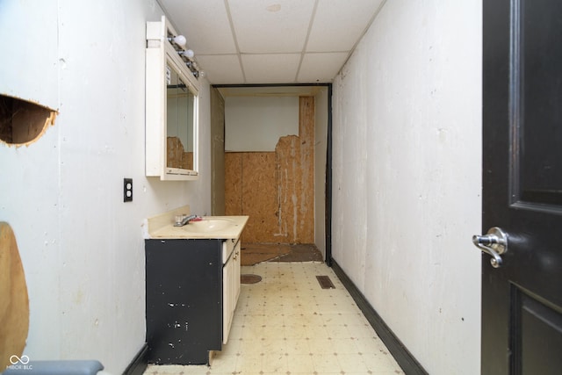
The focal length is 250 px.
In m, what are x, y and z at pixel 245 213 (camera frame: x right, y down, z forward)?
(-0.66, 0.49, 4.59)

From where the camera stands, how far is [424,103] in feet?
4.33

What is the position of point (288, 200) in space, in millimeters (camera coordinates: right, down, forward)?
(139, 245, 4586)

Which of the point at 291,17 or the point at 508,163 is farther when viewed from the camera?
the point at 291,17

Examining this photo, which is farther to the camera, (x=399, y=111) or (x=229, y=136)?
(x=229, y=136)

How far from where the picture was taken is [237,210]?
4586 millimetres

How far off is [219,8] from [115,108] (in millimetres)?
1115

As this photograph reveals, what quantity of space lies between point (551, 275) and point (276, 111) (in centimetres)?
432

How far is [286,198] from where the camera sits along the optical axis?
4.59m

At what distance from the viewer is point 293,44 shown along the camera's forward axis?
2293 mm

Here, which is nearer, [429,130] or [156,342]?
[429,130]

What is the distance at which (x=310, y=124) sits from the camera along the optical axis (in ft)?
14.9

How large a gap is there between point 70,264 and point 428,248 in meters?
1.64

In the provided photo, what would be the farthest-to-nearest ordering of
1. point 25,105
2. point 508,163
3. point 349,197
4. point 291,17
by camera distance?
point 349,197 → point 291,17 → point 25,105 → point 508,163

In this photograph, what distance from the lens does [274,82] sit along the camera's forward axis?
3.22 m

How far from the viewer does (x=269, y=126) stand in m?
4.54

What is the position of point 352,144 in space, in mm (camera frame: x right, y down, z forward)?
(730, -439, 2510)

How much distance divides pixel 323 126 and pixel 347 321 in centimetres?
271

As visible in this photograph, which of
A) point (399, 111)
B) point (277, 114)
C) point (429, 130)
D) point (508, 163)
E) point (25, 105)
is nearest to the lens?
point (508, 163)

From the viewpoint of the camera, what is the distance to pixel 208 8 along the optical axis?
70.5 inches

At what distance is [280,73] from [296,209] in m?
2.44

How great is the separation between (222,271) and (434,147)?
141 centimetres

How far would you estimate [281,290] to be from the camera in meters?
2.67
